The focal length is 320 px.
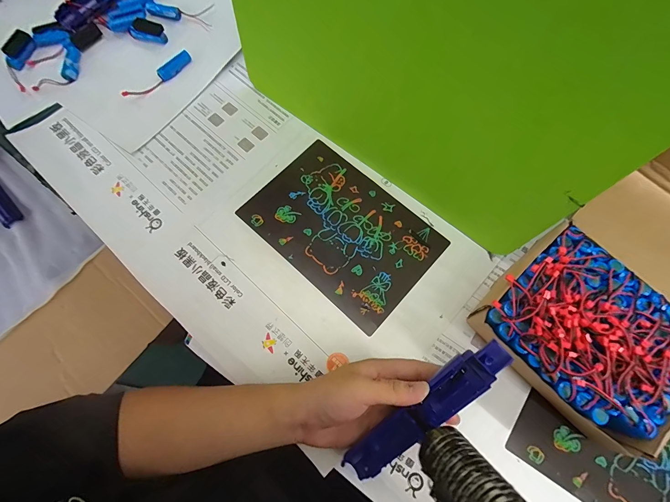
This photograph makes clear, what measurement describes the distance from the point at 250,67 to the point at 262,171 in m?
0.132

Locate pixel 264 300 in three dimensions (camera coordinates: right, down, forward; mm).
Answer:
(-77, 55, 346)

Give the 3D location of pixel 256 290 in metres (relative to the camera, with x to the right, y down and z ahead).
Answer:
(-0.087, 0.044, 0.350)

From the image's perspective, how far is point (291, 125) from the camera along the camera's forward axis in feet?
1.367

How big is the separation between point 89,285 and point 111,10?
0.385 meters

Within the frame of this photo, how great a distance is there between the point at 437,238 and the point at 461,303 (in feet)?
0.259

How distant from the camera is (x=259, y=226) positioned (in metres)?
0.375

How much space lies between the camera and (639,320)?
28.4cm

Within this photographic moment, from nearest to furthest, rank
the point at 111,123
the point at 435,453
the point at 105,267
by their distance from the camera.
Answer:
the point at 435,453 < the point at 111,123 < the point at 105,267

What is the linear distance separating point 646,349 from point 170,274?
46.4 cm

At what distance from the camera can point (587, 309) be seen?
11.10 inches

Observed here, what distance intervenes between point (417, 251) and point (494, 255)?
0.086 meters

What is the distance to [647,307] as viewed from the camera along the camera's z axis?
0.293 m

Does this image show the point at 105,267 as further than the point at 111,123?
Yes

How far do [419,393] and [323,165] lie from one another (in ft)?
0.915

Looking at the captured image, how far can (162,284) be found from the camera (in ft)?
1.128

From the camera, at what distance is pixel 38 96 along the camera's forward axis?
0.419 m

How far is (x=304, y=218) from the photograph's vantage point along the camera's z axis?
1.238 feet

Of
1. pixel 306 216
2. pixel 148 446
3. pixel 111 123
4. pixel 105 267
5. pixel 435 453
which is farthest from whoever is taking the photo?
pixel 105 267

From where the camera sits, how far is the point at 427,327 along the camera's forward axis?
340 millimetres

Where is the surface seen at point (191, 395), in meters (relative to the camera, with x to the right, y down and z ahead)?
(-0.138, 0.140, 0.305)

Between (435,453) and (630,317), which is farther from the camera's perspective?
(630,317)

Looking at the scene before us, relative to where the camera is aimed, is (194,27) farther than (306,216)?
Yes
